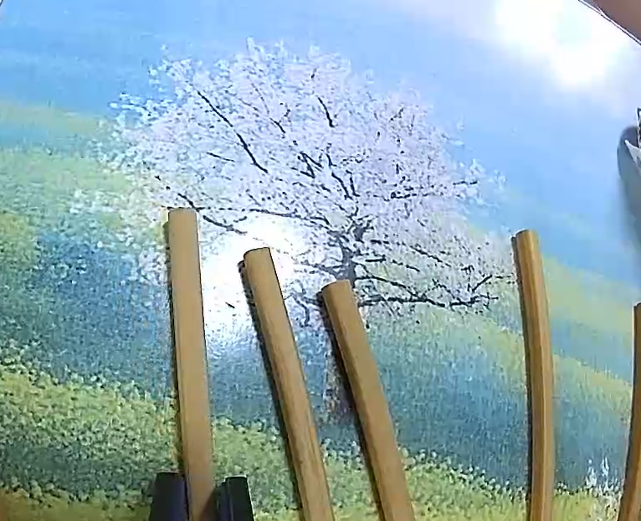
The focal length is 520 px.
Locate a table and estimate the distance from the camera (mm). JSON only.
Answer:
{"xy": [106, 78], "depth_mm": 150}

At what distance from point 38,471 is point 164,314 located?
0.180ft

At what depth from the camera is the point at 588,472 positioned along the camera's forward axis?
0.561 feet

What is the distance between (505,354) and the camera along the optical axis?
0.169 m

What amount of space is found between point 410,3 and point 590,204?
0.114 m

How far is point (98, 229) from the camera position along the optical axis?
134 millimetres

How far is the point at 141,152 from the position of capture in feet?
0.478

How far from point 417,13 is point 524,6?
84 mm

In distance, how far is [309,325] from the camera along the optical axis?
14.7cm

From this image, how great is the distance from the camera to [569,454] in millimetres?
169

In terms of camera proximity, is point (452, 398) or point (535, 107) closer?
point (452, 398)

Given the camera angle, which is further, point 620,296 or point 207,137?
point 620,296

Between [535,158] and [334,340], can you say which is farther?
[535,158]

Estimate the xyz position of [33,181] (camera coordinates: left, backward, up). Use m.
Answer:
(0.081, -0.132, 0.026)

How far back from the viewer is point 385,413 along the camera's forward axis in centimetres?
14.5

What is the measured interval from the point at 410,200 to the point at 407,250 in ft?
0.059

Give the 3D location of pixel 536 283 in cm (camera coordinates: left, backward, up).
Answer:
(-8.0, -17.8, -0.5)

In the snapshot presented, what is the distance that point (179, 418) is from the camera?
0.416 feet
